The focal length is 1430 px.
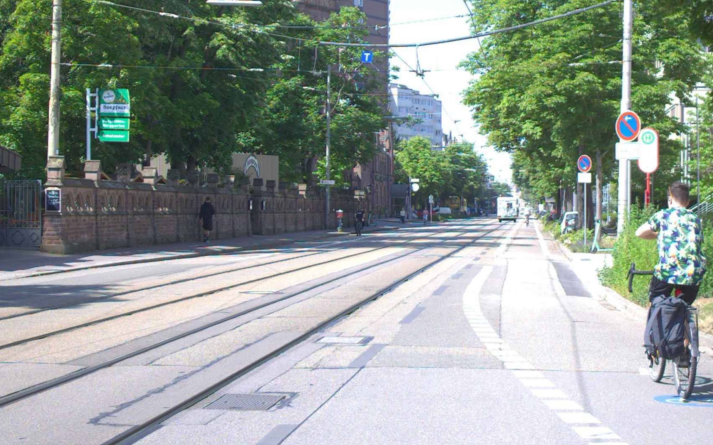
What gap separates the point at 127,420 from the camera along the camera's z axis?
33.2 feet

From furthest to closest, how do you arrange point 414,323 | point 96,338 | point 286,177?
point 286,177 > point 414,323 > point 96,338

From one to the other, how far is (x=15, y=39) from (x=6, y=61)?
11.2ft

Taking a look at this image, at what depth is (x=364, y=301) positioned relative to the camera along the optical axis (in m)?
22.6

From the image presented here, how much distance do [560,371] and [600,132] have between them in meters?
38.0

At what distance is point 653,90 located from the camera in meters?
48.6

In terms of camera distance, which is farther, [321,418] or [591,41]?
[591,41]

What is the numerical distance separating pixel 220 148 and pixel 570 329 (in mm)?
54125

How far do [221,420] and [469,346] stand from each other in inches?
231

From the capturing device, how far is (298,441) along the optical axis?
29.9 feet

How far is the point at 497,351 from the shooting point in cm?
1511

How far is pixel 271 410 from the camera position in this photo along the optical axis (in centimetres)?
1079

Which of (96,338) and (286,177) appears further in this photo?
(286,177)

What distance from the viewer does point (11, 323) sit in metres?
18.3

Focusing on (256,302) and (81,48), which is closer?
(256,302)

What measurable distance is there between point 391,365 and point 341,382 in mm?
1201

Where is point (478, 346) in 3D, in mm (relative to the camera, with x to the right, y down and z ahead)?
(1339, 1349, 15670)

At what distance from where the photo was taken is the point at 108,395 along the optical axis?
11.4 m

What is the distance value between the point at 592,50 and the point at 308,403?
41073 millimetres

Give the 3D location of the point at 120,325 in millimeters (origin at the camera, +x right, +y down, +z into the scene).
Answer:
(-2945, 1281, 17845)

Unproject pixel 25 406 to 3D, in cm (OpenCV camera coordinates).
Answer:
(-253, 140, 1097)

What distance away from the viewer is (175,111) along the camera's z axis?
198ft

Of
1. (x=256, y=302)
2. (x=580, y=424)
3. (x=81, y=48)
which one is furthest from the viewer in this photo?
(x=81, y=48)
